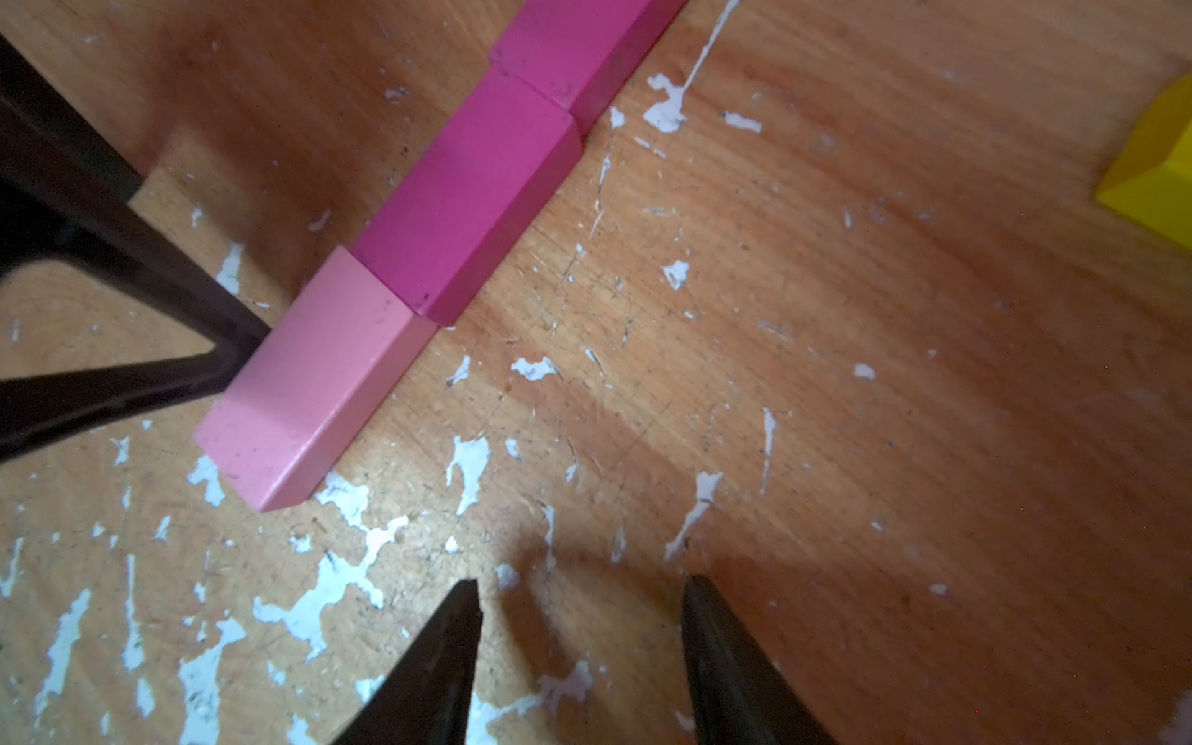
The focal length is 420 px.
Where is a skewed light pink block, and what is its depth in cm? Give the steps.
Position in the image: (283, 423)
Opposite edges: (234, 486), (387, 288)
Size in the image = √((387 - 234)² + (486 - 288)²) = 250 px
Actual size ≈ 6.1 cm
Distance from the camera = focal length · actual size / size in the image = 420 · 6.1 / 250 = 10.2 cm
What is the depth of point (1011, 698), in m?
0.089
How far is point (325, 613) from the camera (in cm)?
11.5
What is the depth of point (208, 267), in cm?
13.6
